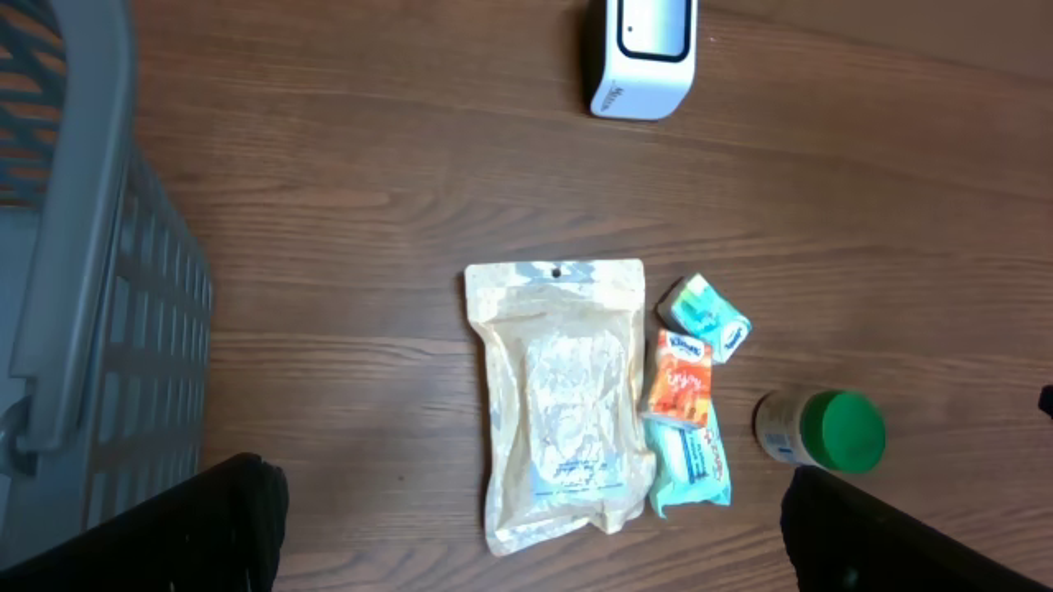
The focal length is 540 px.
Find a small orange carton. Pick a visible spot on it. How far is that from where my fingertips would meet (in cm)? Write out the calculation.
Where the fingertips would meet: at (523, 486), depth ≈ 9.5 cm
Small orange carton: at (678, 402), depth ≈ 43.6 cm
Forward = object depth − fingertip depth = 43.6 − 9.5 = 34.1 cm
Right of the fingertips ≈ 12.3 cm
Down from the fingertips ≈ 5.2 cm
Distance = √(forward² + right² + down²) = √(34.1² + 12.3² + 5.2²) = 36.6 cm
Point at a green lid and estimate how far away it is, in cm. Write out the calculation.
Position in the image: (843, 425)
Edges: (802, 432), (884, 432)
Span in the image = 884 − 802 = 82 px
True span ≈ 6.9 cm
Distance from the camera = focal length × true span / span in the image = 540 × 6.9 / 82 = 45.4 cm
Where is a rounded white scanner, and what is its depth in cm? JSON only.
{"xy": [637, 51], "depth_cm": 46.7}
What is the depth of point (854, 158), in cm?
60.2
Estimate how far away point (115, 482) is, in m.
0.206
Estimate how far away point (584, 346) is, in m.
0.443
